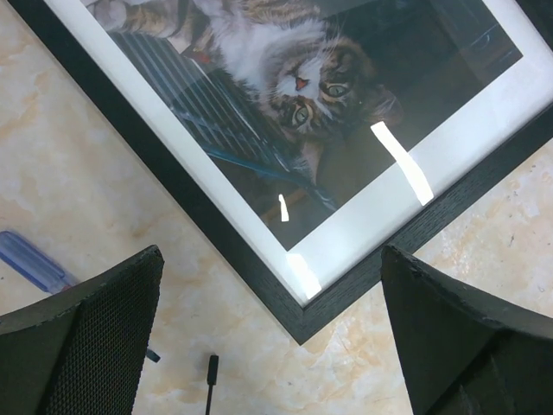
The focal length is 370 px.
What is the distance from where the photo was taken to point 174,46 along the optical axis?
0.980 feet

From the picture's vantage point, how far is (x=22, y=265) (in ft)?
0.936

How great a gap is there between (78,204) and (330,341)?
239 millimetres

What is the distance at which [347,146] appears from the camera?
31.0cm

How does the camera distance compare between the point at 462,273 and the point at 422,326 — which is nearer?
the point at 422,326

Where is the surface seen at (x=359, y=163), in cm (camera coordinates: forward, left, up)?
(31.1, -6.8, 3.6)

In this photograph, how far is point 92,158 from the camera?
300mm

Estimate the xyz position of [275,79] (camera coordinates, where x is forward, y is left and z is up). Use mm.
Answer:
(305, 1, 104)

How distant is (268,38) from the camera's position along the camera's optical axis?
0.993 ft

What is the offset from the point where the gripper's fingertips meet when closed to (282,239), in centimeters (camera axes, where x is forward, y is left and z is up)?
(16.2, -0.7, -0.7)

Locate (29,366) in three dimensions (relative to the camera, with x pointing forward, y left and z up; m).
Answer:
(0.068, 0.046, -0.029)

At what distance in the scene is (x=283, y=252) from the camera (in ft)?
1.023

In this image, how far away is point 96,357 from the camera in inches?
3.64

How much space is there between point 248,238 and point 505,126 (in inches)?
9.29

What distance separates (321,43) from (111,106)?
0.178m

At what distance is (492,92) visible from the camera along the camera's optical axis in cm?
31.1

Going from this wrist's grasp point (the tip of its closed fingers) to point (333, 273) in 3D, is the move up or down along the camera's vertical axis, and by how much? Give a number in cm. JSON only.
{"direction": "down", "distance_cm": 3.6}

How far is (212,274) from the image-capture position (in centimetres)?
31.0

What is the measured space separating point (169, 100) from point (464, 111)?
24.3 centimetres

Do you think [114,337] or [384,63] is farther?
[384,63]

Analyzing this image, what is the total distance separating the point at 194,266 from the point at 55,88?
0.182 meters

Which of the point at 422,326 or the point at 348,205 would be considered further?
the point at 348,205

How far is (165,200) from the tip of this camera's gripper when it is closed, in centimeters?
18.1

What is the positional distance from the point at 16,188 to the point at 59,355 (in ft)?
0.919

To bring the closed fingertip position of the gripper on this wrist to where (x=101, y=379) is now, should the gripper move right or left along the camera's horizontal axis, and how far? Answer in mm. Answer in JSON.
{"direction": "left", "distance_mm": 44}
